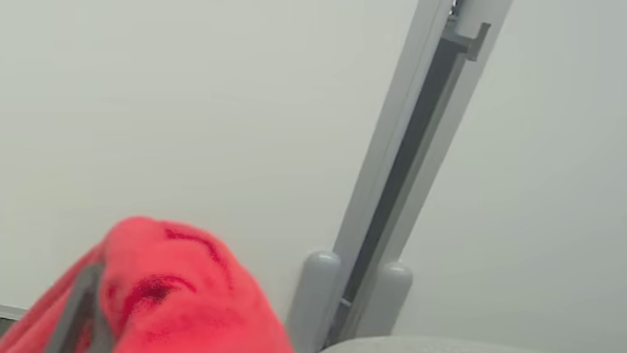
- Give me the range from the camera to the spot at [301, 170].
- about 65.6 centimeters
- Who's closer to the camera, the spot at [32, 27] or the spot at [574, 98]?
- the spot at [32, 27]
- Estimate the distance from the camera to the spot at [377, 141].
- about 65.5 centimeters
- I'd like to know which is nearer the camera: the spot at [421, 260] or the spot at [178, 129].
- the spot at [178, 129]
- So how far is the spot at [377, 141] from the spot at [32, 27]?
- about 36.6 centimeters
